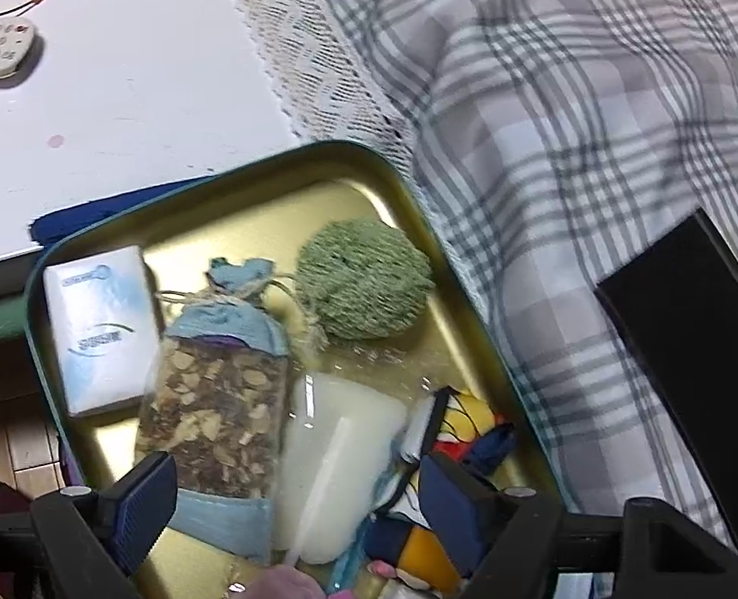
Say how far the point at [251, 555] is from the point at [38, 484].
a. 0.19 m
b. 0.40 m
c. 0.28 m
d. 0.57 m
b

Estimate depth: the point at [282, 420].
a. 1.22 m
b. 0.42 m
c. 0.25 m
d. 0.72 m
c

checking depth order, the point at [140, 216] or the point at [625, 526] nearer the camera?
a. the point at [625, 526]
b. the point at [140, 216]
a

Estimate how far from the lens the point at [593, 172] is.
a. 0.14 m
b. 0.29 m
b

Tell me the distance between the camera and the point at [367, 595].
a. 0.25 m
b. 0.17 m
a

